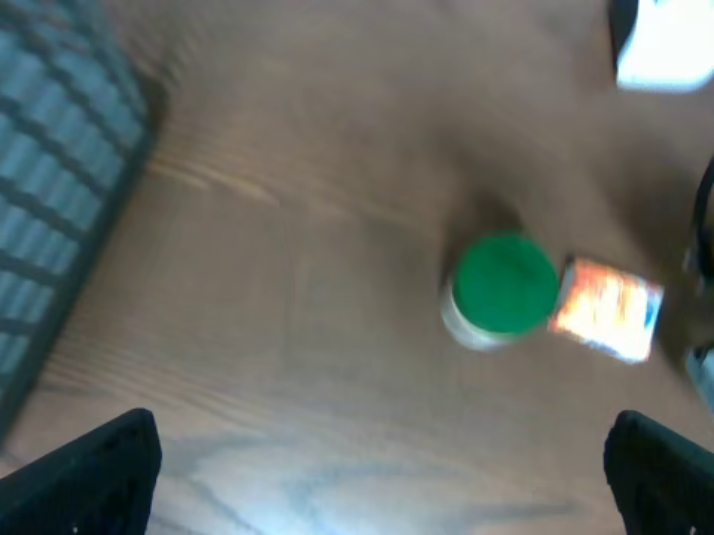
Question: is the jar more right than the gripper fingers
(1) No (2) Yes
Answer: 2

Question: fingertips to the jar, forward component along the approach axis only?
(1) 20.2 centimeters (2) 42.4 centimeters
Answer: 1

